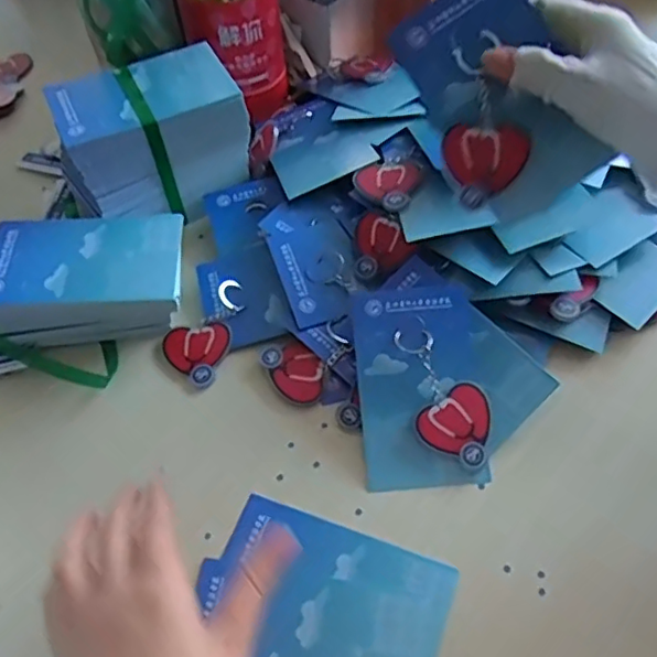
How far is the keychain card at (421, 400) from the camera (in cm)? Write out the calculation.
Edges: (415, 288), (433, 487)
Physical size: about 13.4 cm
Size in pixels = sqrt((433 - 415)^2 + (487 - 288)^2) = 200 px
Focal length: about 650 px
Depth = focal length * physical size / size in pixels = 650 * 13.4 / 200 = 43.5 cm
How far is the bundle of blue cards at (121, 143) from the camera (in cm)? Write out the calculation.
Edges: (62, 166), (248, 113)
Physical size: about 15.8 cm
Size in pixels = sqrt((248 - 62)^2 + (166 - 113)^2) = 193 px
Depth = focal length * physical size / size in pixels = 650 * 15.8 / 193 = 53.2 cm
